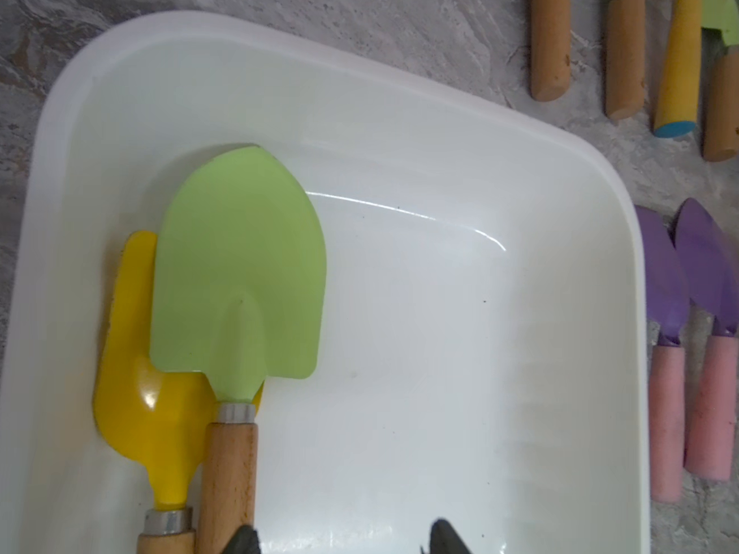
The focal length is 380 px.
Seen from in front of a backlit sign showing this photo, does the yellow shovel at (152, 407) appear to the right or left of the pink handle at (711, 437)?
Left
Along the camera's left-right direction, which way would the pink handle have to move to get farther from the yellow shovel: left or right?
Right
